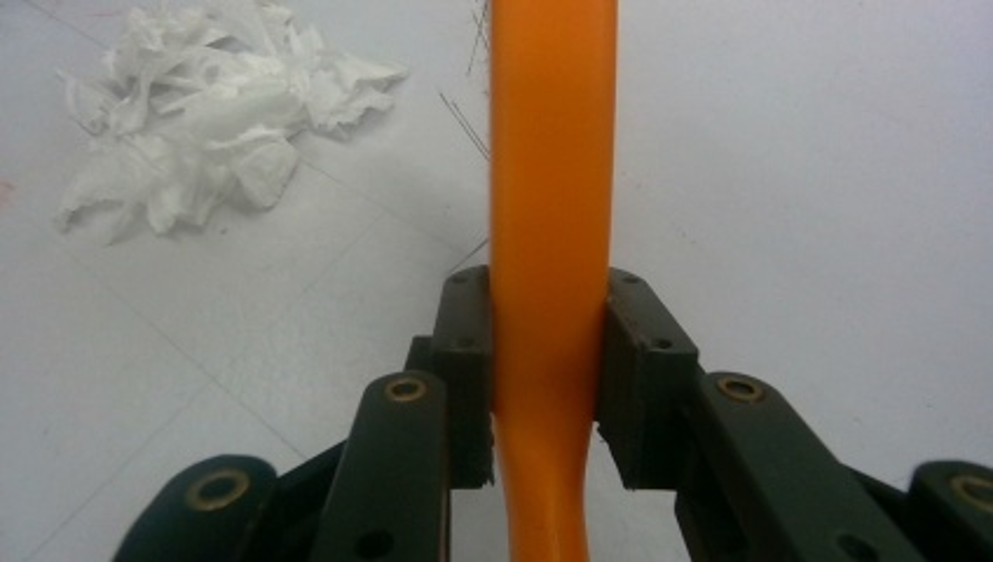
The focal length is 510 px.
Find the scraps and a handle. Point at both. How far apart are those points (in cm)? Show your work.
Scraps: pixel (211, 106), depth ≈ 25.5 cm
Handle: pixel (551, 235), depth ≈ 8.8 cm
Gap in the image plane ≈ 17.2 cm
Depth gap = 25.5 − 8.8 = 16.7 cm
Total distance = √(gap in the image plane² + depth gap²) = √(17.2² + 16.7²) = 24.0 cm
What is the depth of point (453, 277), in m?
0.109
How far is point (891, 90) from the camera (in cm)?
24.7
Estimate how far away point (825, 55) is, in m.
0.263
